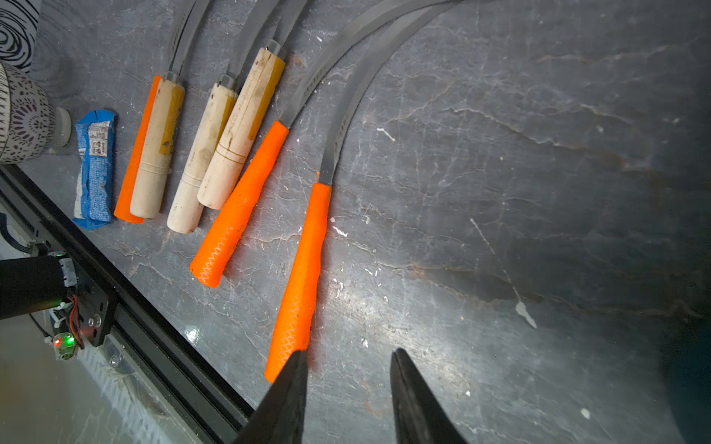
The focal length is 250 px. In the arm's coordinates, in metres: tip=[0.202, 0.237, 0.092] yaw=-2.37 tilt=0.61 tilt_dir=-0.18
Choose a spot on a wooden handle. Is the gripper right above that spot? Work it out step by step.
Wooden handle: at (186, 208)
Spot straight below the gripper: (395, 303)
Gap right in the image ≈ -0.180 m
Gap up in the image ≈ 0.063 m
Image right, in the arm's axes = (cos(yaw), sin(yaw)) = (cos(-2.37), sin(-2.37)) = (-0.717, -0.697)
Image up, in the arm's axes = (-sin(yaw), cos(yaw)) = (0.697, -0.717)
Move = gap right × image right + gap up × image up = -0.180 × (-0.717, -0.697) + 0.063 × (0.697, -0.717) = (0.173, 0.080) m
New position = tip + move = (0.202, 0.237) + (0.173, 0.080) = (0.375, 0.317) m
Length of the move = √(0.173² + 0.080²) = 0.191 m
Lined up (within 0.02 m)? 0.191 ≥ 0.02, so no
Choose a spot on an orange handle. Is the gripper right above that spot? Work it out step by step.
Orange handle: at (292, 329)
Spot straight below the gripper: (395, 303)
Gap right in the image ≈ -0.070 m
Gap up in the image ≈ -0.021 m
Image right, in the arm's axes = (cos(yaw), sin(yaw)) = (cos(-2.37), sin(-2.37)) = (-0.717, -0.697)
Image up, in the arm's axes = (-sin(yaw), cos(yaw)) = (0.697, -0.717)
Move = gap right × image right + gap up × image up = -0.070 × (-0.717, -0.697) + (-0.021) × (0.697, -0.717) = (0.036, 0.064) m
New position = tip + move = (0.202, 0.237) + (0.036, 0.064) = (0.238, 0.301) m
Length of the move = √(0.036² + 0.064²) = 0.073 m
Lined up (within 0.02 m)? 0.073 ≥ 0.02, so no
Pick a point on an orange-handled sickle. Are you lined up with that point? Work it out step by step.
Orange-handled sickle: at (122, 211)
Spot straight below the gripper: (395, 303)
Gap right in the image ≈ -0.275 m
Gap up in the image ≈ 0.062 m
Image right, in the arm's axes = (cos(yaw), sin(yaw)) = (cos(-2.37), sin(-2.37)) = (-0.717, -0.697)
Image up, in the arm's axes = (-sin(yaw), cos(yaw)) = (0.697, -0.717)
Move = gap right × image right + gap up × image up = -0.275 × (-0.717, -0.697) + 0.062 × (0.697, -0.717) = (0.240, 0.147) m
New position = tip + move = (0.202, 0.237) + (0.240, 0.147) = (0.442, 0.384) m
Length of the move = √(0.240² + 0.147²) = 0.281 m
Lined up (within 0.02 m)? 0.281 ≥ 0.02, so no
